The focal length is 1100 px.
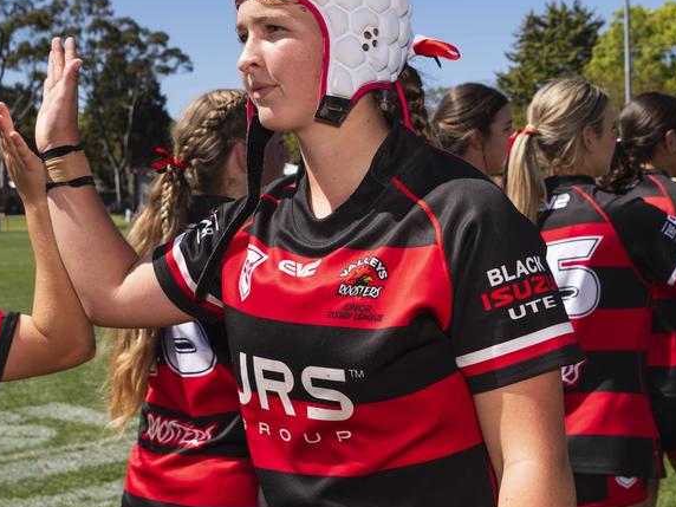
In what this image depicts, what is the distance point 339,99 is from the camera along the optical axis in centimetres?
228

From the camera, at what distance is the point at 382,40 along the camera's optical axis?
2.31 meters

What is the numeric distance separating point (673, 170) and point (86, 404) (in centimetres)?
739

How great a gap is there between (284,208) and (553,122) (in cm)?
225

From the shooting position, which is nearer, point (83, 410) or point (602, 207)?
point (602, 207)

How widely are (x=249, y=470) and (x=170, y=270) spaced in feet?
3.18

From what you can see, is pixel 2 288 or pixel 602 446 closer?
pixel 602 446

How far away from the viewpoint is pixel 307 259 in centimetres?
224

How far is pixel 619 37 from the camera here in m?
78.6

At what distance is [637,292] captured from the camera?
13.7ft

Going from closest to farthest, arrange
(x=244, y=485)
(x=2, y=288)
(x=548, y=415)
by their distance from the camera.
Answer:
1. (x=548, y=415)
2. (x=244, y=485)
3. (x=2, y=288)

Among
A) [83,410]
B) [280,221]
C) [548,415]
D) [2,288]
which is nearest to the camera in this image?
[548,415]

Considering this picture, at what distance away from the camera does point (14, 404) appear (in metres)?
11.0

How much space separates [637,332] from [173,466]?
182cm

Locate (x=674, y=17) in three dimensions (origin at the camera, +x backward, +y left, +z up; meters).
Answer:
(-78.49, -24.16, 16.99)

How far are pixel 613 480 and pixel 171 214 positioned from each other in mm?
1844

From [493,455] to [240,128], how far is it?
2.05 m

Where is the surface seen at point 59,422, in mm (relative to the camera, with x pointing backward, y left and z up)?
(-10132, 2555, -1550)

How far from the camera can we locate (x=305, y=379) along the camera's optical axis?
217 cm

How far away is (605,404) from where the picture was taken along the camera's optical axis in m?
4.04

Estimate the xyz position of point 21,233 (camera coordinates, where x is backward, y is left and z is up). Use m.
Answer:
(-52.50, 15.06, 0.96)

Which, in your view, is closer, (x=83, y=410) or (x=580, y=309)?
(x=580, y=309)

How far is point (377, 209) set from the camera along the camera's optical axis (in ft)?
7.24
